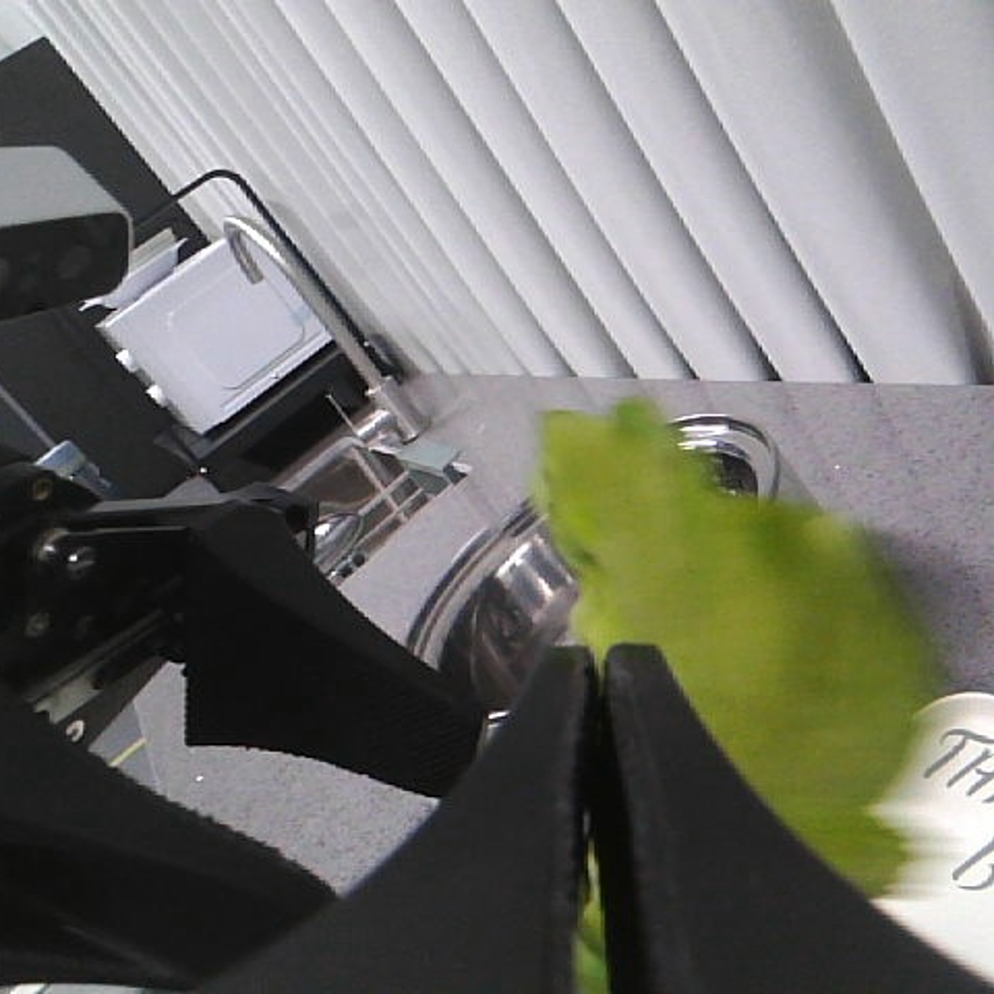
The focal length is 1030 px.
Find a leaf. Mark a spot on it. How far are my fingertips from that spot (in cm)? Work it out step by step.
Where the fingertips would meet: at (601, 723), depth ≈ 12.0 cm
Leaf: at (777, 616), depth ≈ 15.7 cm
Forward = object depth - fingertip depth = 15.7 - 12.0 = 3.7 cm
Right of the fingertips ≈ 2.7 cm
Down from the fingertips ≈ -0.7 cm
Total distance = √(forward² + right² + down²) = √(3.7² + 2.7² + (-0.7)²) = 4.6 cm
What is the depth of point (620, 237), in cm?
95.2
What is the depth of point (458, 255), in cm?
119.4
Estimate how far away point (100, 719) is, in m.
0.220
